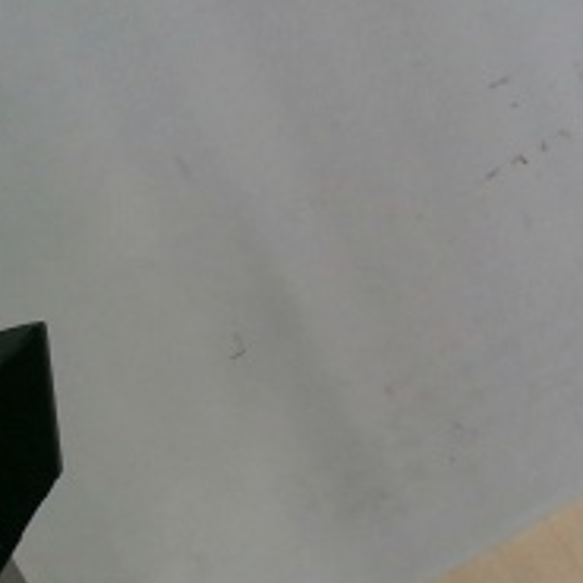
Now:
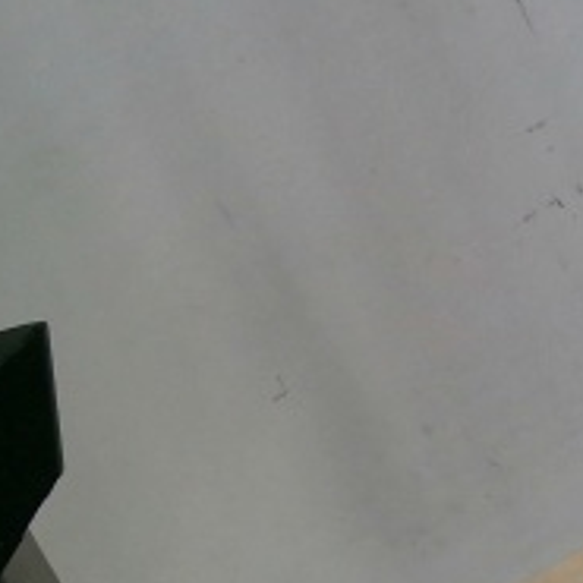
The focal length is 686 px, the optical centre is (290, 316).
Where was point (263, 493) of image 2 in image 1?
[220, 455]
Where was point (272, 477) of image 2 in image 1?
[230, 439]
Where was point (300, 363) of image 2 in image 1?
[259, 321]
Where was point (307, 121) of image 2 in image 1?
[266, 73]
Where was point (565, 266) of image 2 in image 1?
[530, 224]
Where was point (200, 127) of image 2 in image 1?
[156, 77]
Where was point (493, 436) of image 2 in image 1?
[457, 398]
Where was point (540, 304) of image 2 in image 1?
[504, 262]
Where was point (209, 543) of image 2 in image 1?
[164, 508]
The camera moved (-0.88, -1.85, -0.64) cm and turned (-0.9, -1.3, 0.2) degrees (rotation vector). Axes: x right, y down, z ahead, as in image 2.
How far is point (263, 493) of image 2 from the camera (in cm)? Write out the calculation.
In image 1: (220, 455)
Lens distortion: small
Corrected for the turn = (220, 455) rotated by (0.9, 1.3, -0.2) degrees = (236, 444)
Disparity in y = 444 - 493 = -49 px
Pixels from centre = 444 - 316 = 128 px
Depth = (focal length × move down - pixels from centre × move ahead) / disparity = (686 × (-1.85) - 128 × (-0.64)) / (-49) = (-1269.1 - (-81.92)) / (-49) = -1187.18 / (-49) = 24.2 cm
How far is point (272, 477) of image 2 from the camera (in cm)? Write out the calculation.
In image 1: (230, 439)
Lens distortion: small
Corrected for the turn = (230, 439) rotated by (0.9, 1.3, -0.2) degrees = (246, 428)
Disparity in y = 428 - 477 = -49 px
Pixels from centre = 428 - 316 = 112 px
Depth = (focal length × move down - pixels from centre × move ahead) / disparity = (686 × (-1.85) - 112 × (-0.64)) / (-49) = (-1269.1 - (-71.68)) / (-49) = -1197.42 / (-49) = 24.4 cm
